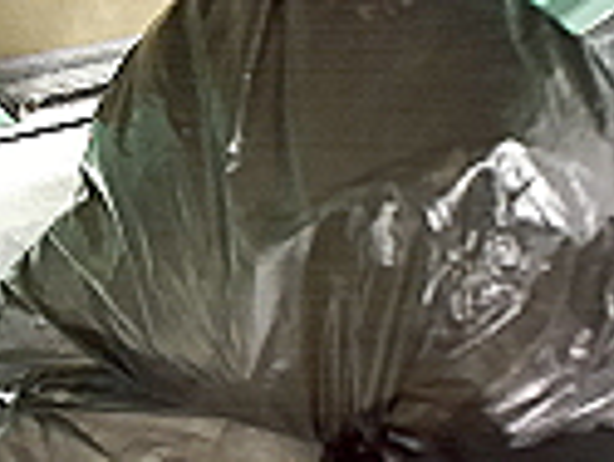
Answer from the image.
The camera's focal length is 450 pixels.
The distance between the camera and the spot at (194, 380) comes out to 149 mm.
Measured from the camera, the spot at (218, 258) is 140 mm away.
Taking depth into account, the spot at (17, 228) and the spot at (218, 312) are 908 mm apart.
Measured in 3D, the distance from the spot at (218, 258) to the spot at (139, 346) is 48 mm.
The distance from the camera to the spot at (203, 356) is 145 mm.
